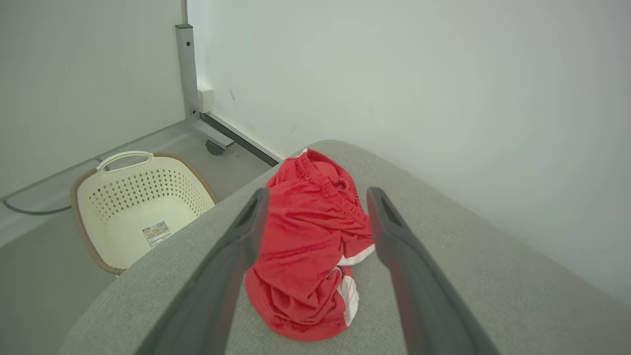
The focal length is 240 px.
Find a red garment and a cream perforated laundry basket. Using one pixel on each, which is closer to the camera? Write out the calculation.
Red garment: at (303, 295), depth: about 21.8 cm
Cream perforated laundry basket: at (136, 201), depth: about 61.1 cm
Compare the depths: 21.8 < 61.1
Answer: red garment
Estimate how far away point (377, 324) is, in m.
0.238
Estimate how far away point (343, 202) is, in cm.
30.7
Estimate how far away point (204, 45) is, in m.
0.771
